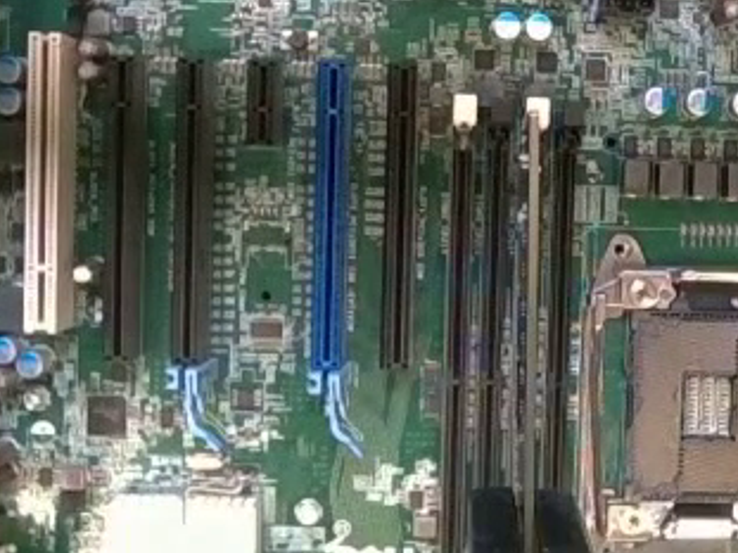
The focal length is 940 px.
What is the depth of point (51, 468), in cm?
28.1
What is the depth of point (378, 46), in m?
0.280
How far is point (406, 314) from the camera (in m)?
0.280
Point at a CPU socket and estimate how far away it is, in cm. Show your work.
Pixel: (703, 385)
Edges: (700, 534), (711, 268)
Size in pixels = √((711 - 700)² + (534 - 268)²) = 266 px
Actual size ≈ 8.1 cm
Depth = focal length · actual size / size in pixels = 940 · 8.1 / 266 = 28.6 cm
